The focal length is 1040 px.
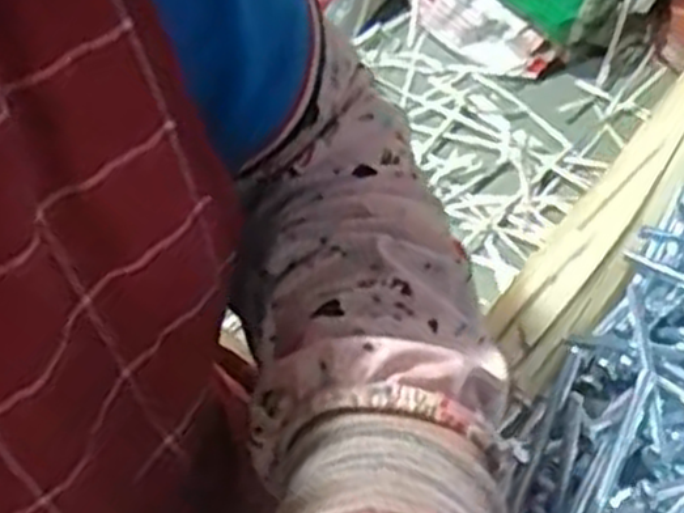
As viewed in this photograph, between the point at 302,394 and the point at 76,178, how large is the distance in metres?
0.09

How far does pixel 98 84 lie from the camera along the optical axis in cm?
26.5

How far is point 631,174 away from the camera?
0.44 meters

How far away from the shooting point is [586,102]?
136.9cm

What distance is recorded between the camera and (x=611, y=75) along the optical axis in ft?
4.62

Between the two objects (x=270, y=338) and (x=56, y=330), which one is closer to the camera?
(x=56, y=330)

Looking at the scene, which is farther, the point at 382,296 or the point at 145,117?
the point at 382,296

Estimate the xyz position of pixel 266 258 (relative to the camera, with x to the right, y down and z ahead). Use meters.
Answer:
(-0.025, 0.000, 0.366)

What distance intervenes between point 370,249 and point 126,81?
0.346 ft

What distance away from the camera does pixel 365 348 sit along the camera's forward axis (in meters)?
0.30

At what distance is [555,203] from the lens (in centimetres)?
128.9

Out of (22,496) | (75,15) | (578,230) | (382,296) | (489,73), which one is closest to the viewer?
(75,15)

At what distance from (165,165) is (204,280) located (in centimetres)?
4.6

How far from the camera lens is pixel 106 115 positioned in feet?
0.89

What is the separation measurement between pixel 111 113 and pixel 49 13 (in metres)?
0.03

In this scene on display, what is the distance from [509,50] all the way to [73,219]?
1.20 metres

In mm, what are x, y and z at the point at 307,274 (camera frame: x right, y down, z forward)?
(-11, 6, 351)

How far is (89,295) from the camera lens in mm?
286

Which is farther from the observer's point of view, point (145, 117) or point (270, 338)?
point (270, 338)

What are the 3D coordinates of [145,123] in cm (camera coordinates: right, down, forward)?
(-5.0, -3.5, 27.8)

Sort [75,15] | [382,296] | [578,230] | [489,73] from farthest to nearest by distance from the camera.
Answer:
[489,73]
[578,230]
[382,296]
[75,15]

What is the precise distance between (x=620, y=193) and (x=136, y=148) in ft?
0.76

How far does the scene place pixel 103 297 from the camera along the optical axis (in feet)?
0.95
